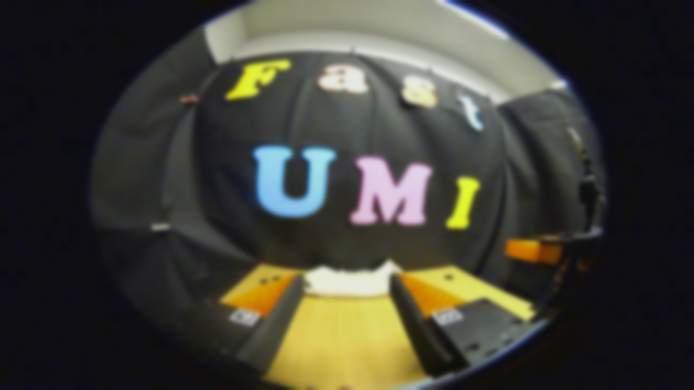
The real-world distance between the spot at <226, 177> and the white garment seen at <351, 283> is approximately 78.2 cm.
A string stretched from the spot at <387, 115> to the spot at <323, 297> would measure 92.6 cm.
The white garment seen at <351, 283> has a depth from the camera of 68.6 cm.
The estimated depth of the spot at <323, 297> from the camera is 56.7 cm.
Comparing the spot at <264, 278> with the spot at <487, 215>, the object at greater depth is the spot at <487, 215>.
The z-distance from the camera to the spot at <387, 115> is 70.5 cm.
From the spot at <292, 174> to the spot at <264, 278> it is 54.1 cm.
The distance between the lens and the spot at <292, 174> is 68.0 cm.
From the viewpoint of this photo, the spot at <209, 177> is 64.3 cm away.
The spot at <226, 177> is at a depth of 65.6 cm.
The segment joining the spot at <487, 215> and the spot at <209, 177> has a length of 152.8 cm.
